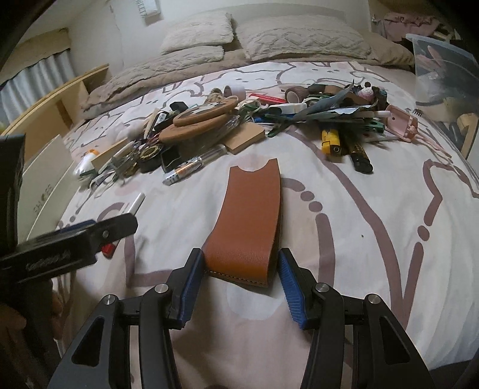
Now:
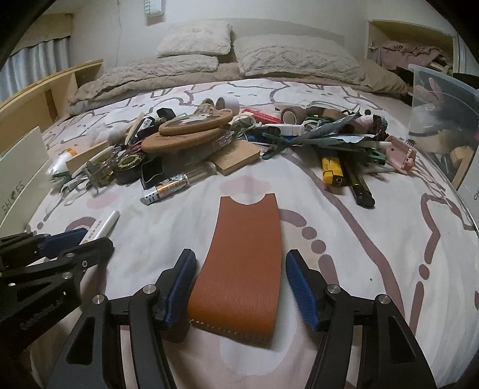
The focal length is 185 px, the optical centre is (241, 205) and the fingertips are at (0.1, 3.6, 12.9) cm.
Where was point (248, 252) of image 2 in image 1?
[250, 212]
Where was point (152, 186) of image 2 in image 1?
[172, 169]
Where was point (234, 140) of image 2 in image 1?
[241, 123]
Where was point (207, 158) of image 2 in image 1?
[218, 141]
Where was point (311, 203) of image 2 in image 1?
[311, 171]
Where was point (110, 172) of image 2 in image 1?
[133, 163]
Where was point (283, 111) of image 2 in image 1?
[286, 92]
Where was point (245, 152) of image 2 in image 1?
[251, 132]
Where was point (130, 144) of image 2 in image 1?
[149, 137]
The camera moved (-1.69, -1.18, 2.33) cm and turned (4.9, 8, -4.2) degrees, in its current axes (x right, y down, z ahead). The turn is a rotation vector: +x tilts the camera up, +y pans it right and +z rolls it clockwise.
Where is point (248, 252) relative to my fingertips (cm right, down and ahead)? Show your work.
In image 1: (250, 212)
Lens distortion: small
Without the rotation = (250, 212) rotated by (-4.9, -8, 4.2) degrees = (223, 228)
Disparity in x = 223 - 248 = -25 px
Pixels from centre = 223 - 241 = -18 px
Depth = (focal length · move right - pixels from centre · move ahead) / disparity = (185 · (-1.69) - (-18) · 2.33) / (-25) = (-312.65 - (-41.94)) / (-25) = -270.71 / (-25) = 10.8 cm
Right of the camera = (x - centre x) · depth / focal length = (248 - 241) · 10.8 / 185 = 0.4 cm
Down from the camera = (y - centre y) · depth / focal length = (252 - 205) · 10.8 / 185 = 2.7 cm
Offset = (right, down, depth) - fingertips = (0.4, 2.7, 10.8) - (0.1, 3.6, 12.9) = (0.3, -0.9, -2.1) cm
Between the fingers? maybe
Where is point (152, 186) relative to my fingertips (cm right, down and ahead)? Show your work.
In image 1: (172, 169)
Lens distortion: small
Without the rotation = (172, 169) rotated by (-4.9, -8, 4.2) degrees = (145, 177)
Disparity in y = 177 - 186 = -9 px, too small to triangulate
Depth ≈ 16.4 cm
Right of the camera ≈ -8.6 cm
Down from the camera ≈ -1.9 cm
Offset = (right, down, depth) - fingertips = (-8.6, -1.9, 16.4) - (0.1, 3.6, 12.9) = (-8.7, -5.5, 3.5) cm
Between the fingers? no
